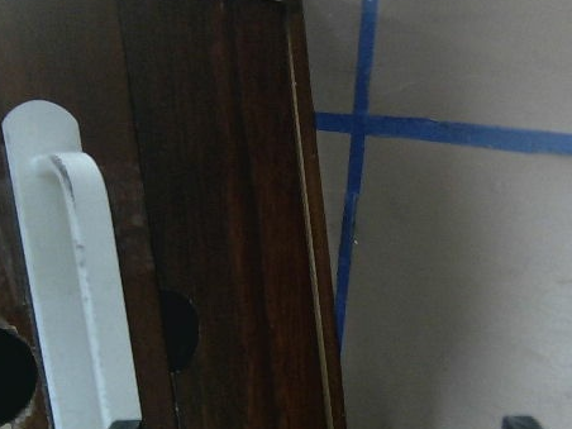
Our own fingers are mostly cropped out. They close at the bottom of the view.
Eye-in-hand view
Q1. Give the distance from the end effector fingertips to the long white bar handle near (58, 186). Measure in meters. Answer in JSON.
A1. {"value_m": 0.137}

